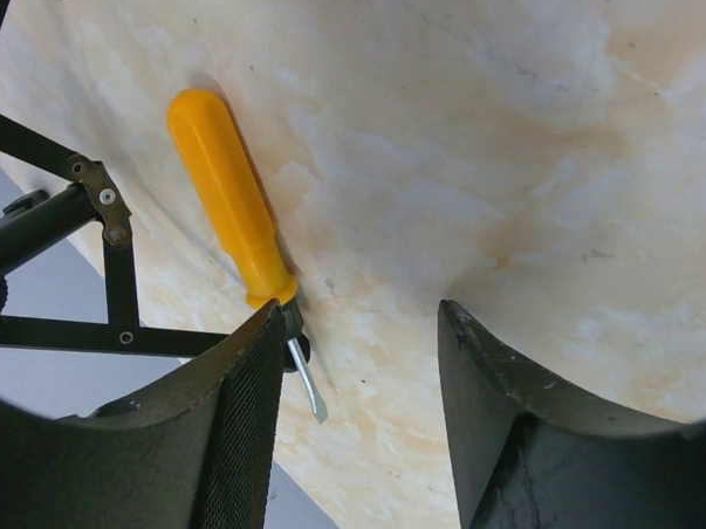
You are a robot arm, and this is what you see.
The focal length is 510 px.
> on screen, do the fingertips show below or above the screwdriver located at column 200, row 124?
In the image, the fingertips are below the screwdriver located at column 200, row 124.
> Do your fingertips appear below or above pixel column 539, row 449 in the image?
The fingertips appear above pixel column 539, row 449 in the image.
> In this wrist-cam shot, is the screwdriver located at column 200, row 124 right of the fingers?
No
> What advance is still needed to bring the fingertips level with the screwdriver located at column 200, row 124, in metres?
0.039 m or so.
